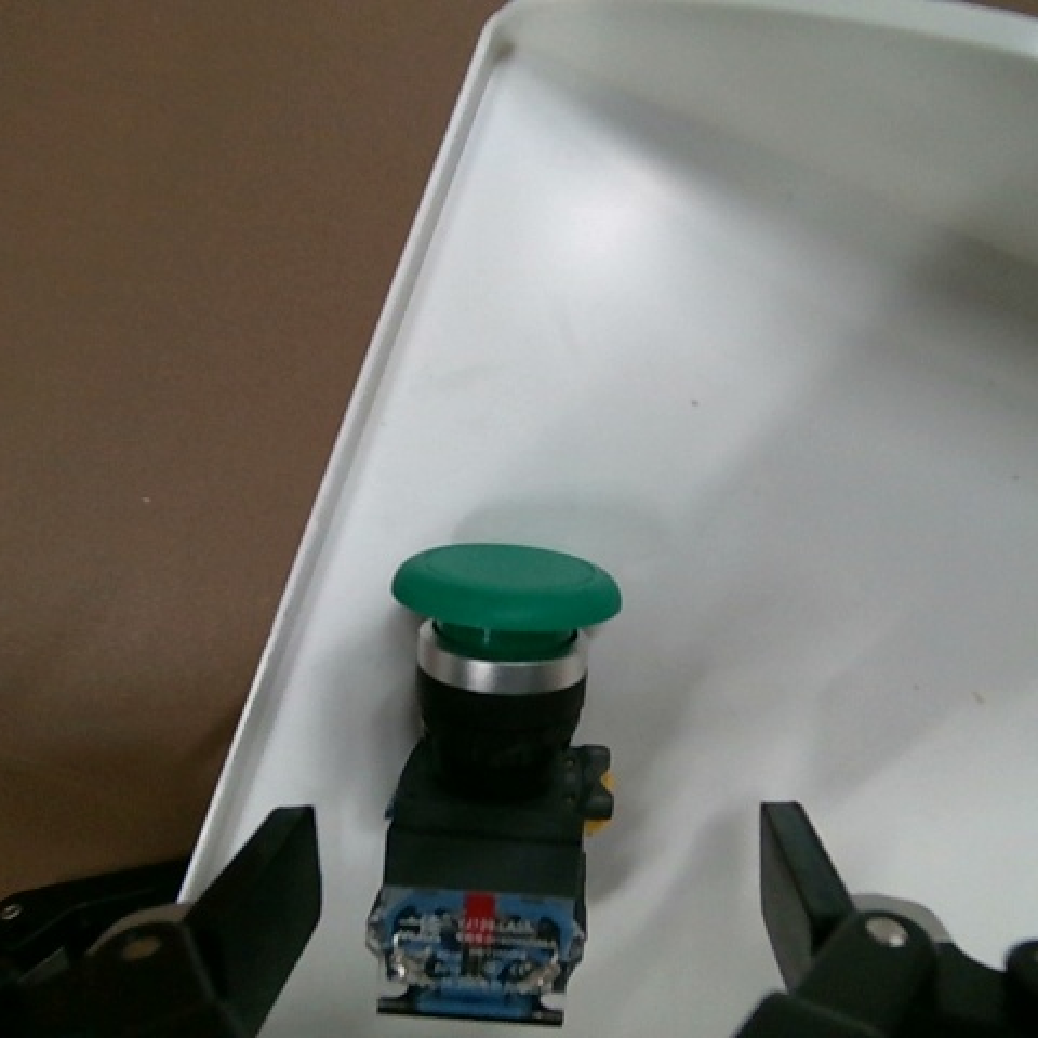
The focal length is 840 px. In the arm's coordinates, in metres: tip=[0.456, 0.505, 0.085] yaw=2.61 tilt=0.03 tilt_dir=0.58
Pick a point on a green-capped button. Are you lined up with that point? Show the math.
Green-capped button: at (500, 714)
Where the gripper would land: (538, 826)
Gap right in the image ≈ -0.007 m
Gap up in the image ≈ 0.020 m
Image right, in the arm's axes = (cos(yaw), sin(yaw)) = (cos(2.61), sin(2.61)) = (-0.862, 0.507)
Image up, in the arm's axes = (-sin(yaw), cos(yaw)) = (-0.507, -0.862)
Move = gap right × image right + gap up × image up = -0.007 × (-0.862, 0.507) + 0.020 × (-0.507, -0.862) = (-0.004, -0.021) m
Goal = tip + move = (0.456, 0.505) + (-0.004, -0.021) = (0.452, 0.484) m
Length of the move = √((-0.004)² + (-0.021)²) = 0.021 m
Lined up (within 0.02 m)? 0.021 ≥ 0.02, so no
